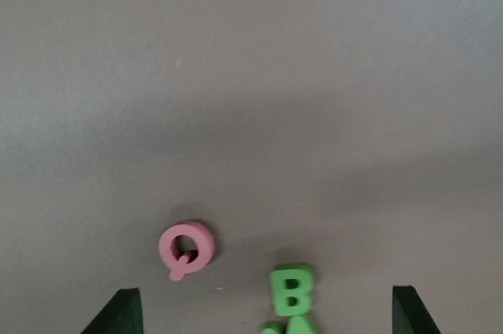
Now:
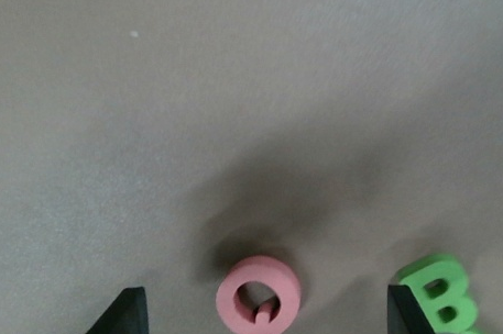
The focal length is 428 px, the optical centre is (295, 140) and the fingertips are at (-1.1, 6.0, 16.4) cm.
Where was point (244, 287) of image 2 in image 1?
[180, 237]
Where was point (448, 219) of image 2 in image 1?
[316, 246]
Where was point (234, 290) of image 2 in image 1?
[174, 237]
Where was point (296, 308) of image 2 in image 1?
[206, 261]
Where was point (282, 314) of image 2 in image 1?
[196, 261]
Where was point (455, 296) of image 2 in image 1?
[301, 292]
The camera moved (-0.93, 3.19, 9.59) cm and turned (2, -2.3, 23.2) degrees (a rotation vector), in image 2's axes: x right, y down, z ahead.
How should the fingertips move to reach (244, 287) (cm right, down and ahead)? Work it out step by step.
Same point in image 1: (180, 237)
Lens distortion: small
With the camera's turn undone = (180, 237) rotated by (-2, 2.3, -23.2) degrees = (247, 286)
Shift in x = 247 - 244 = 3 px, too small to triangulate
Estimated depth ≈ 17.8 cm
Right of the camera = (x - centre x) * depth / focal length = (244 - 295) * 17.8 / 428 = -2.1 cm
Down from the camera = (y - centre y) * depth / focal length = (287 - 140) * 17.8 / 428 = 6.1 cm
From the fingertips = (right, down, depth) - fingertips = (-2.1, 6.1, 17.8) - (-1.1, 6.0, 16.4) = (-1.0, 0.1, 1.4) cm
Between the fingers? maybe
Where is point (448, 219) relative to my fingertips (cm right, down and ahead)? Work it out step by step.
Same point in image 1: (316, 246)
Lens distortion: small
With the camera's turn undone = (316, 246) rotated by (-2, 2.3, -23.2) degrees = (377, 242)
Shift in x = 377 - 448 = -71 px
Pixels from centre = 377 - 295 = 82 px
Depth = (focal length * move right - pixels from centre * move ahead) / shift = (428 * (-0.93) - 82 * 9.59) / (-71) = (-398.04 - 786.38) / (-71) = -1184.42 / (-71) = 16.7 cm
Right of the camera = (x - centre x) * depth / focal length = (448 - 295) * 16.7 / 428 = 6.0 cm
Down from the camera = (y - centre y) * depth / focal length = (219 - 140) * 16.7 / 428 = 3.1 cm
From the fingertips = (right, down, depth) - fingertips = (6.0, 3.1, 16.7) - (-1.1, 6.0, 16.4) = (7.1, -2.9, 0.3) cm
Between the fingers? no
